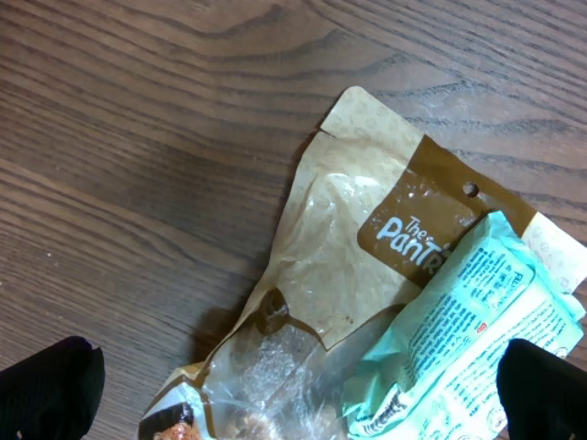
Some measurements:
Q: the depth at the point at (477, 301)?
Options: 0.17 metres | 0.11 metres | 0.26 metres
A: 0.17 metres
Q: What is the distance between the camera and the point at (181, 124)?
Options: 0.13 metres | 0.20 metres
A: 0.20 metres
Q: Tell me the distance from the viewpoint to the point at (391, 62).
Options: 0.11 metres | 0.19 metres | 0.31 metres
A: 0.19 metres
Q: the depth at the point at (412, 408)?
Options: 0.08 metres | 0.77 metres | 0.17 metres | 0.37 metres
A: 0.17 metres
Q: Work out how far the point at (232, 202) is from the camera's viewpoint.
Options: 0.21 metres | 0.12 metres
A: 0.21 metres
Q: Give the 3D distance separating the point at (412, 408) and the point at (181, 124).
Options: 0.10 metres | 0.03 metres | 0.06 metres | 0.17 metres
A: 0.17 metres
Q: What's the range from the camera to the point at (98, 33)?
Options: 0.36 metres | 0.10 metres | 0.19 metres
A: 0.19 metres
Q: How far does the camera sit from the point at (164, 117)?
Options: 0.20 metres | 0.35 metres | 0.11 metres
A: 0.20 metres
